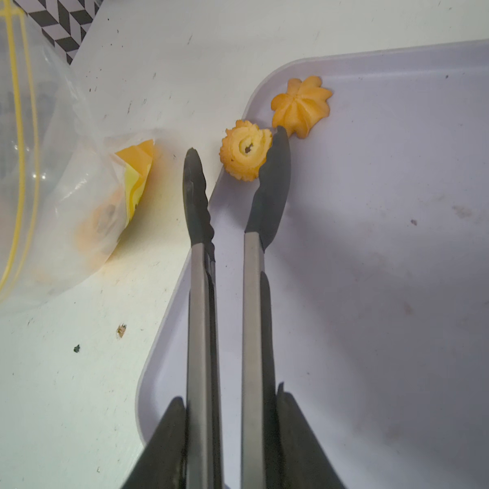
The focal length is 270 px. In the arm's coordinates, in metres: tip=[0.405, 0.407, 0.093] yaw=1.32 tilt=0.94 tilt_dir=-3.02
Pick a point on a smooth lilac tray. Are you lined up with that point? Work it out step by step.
Smooth lilac tray: pixel (427, 252)
Going straight down, the gripper lands at: (208, 407)
Offset right in the picture ≈ 0.090 m
Offset up in the picture ≈ 0.064 m
Picture right, in the arm's axes = (cos(yaw), sin(yaw)) = (cos(1.32), sin(1.32)) = (0.248, 0.969)
Picture up, in the arm's axes = (-sin(yaw), cos(yaw)) = (-0.969, 0.248)
Move = offset right × picture right + offset up × picture up = 0.090 × (0.248, 0.969) + 0.064 × (-0.969, 0.248) = (-0.040, 0.103) m
Target = tip + move = (0.405, 0.407) + (-0.040, 0.103) = (0.365, 0.510) m
Length of the move = √((-0.040)² + 0.103²) = 0.110 m
Lined up (within 0.02 m)? 0.110 ≥ 0.02, so no
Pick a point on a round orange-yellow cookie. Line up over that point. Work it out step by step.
Round orange-yellow cookie: pixel (248, 139)
Going straight down, the gripper lands at: (208, 407)
Offset right in the picture ≈ 0.006 m
Offset up in the picture ≈ 0.151 m
Picture right, in the arm's axes = (cos(yaw), sin(yaw)) = (cos(1.32), sin(1.32)) = (0.248, 0.969)
Picture up, in the arm's axes = (-sin(yaw), cos(yaw)) = (-0.969, 0.248)
Move = offset right × picture right + offset up × picture up = 0.006 × (0.248, 0.969) + 0.151 × (-0.969, 0.248) = (-0.145, 0.043) m
Target = tip + move = (0.405, 0.407) + (-0.145, 0.043) = (0.260, 0.450) m
Length of the move = √((-0.145)² + 0.043²) = 0.151 m
Lined up already (within 0.02 m)? 0.151 ≥ 0.02, so no
